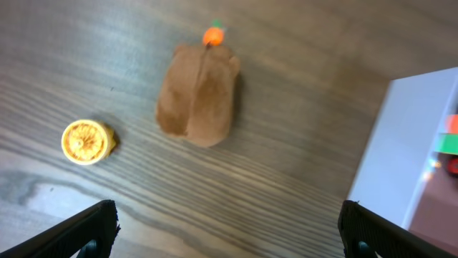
1. If I exchange the positions of the brown plush toy @ column 195, row 104 and the small yellow wheel-like toy @ column 88, row 142, which way does the small yellow wheel-like toy @ column 88, row 142 travel in this photo, left or right?
right
2. Seen from the camera, does reaching the small yellow wheel-like toy @ column 88, row 142 from its left put the hand between the brown plush toy @ column 195, row 104 and the small yellow wheel-like toy @ column 88, row 142?
no
